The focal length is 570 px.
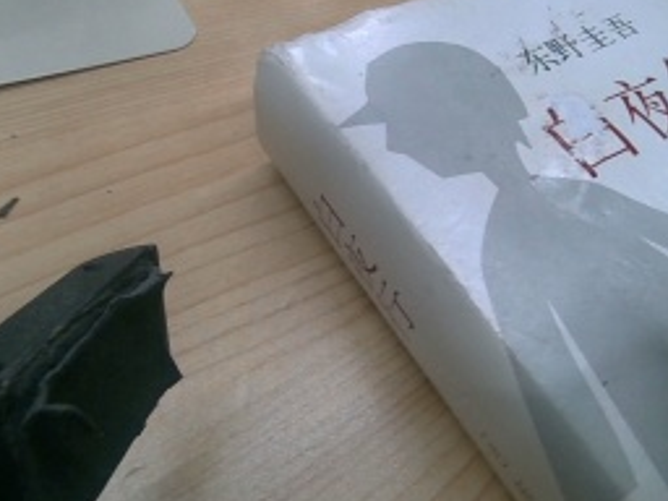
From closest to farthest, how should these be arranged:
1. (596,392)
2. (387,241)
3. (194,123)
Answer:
1. (596,392)
2. (387,241)
3. (194,123)

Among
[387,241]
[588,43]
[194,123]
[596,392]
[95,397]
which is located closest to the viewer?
[95,397]

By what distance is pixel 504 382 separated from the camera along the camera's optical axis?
99mm

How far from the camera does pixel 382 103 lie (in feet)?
0.41

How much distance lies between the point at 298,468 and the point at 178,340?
0.04 metres

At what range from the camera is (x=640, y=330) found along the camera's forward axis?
99 millimetres

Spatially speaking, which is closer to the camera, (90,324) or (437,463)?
(90,324)

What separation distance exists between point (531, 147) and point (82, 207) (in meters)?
0.11

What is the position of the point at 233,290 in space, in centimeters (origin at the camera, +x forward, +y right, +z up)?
(14.3, -2.5, -1.0)

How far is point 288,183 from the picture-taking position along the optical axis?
15.4 centimetres

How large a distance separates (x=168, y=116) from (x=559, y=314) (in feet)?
0.41

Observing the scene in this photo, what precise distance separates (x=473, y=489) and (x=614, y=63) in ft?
0.35

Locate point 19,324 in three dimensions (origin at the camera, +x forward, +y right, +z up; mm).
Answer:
(70, -37, -9)

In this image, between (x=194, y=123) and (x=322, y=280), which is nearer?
(x=322, y=280)

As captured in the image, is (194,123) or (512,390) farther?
(194,123)

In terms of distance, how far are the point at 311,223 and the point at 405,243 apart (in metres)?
0.05

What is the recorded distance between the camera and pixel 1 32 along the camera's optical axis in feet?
0.60

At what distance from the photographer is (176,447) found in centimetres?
12.2

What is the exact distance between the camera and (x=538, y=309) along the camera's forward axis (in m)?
0.10

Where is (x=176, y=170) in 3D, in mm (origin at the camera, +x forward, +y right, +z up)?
(161, -44, 22)

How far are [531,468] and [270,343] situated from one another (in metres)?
0.06

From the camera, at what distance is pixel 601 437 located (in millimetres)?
90

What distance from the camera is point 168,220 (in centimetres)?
15.2
